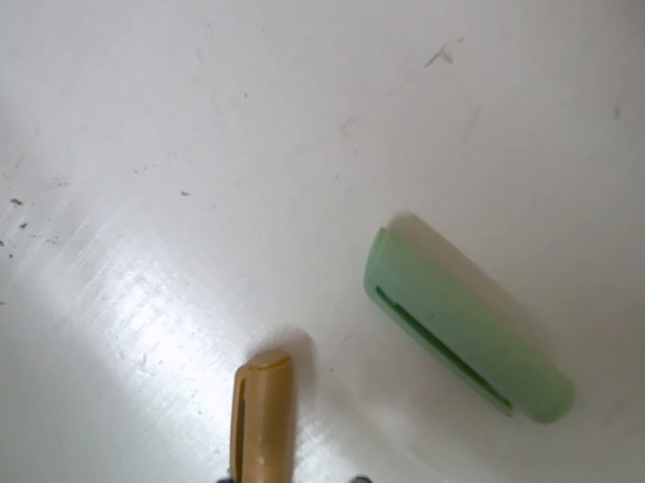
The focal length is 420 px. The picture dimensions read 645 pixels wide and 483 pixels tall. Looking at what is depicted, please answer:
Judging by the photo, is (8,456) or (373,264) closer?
(373,264)

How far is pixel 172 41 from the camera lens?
0.355 feet

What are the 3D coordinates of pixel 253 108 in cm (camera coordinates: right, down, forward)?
(-1.8, -3.2, 10.8)

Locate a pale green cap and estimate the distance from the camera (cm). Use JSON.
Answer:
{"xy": [466, 330], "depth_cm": 10.1}

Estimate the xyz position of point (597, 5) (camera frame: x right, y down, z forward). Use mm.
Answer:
(61, -49, 101)

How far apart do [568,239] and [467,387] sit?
4.3 cm

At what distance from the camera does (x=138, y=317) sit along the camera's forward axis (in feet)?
0.384

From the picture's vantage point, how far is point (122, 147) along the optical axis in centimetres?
11.2

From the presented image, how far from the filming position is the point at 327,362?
11.4cm

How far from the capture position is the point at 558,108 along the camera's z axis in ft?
0.341

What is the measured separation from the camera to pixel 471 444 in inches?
4.49

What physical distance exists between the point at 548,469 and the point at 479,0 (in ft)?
0.370

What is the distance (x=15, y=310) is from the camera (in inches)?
4.76

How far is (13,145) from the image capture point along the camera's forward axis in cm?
11.5

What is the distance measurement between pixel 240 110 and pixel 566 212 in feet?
0.275

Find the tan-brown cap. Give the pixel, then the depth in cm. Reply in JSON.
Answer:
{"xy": [261, 458], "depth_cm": 10.8}

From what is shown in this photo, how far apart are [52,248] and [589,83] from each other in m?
0.146

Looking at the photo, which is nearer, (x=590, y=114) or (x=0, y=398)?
(x=590, y=114)
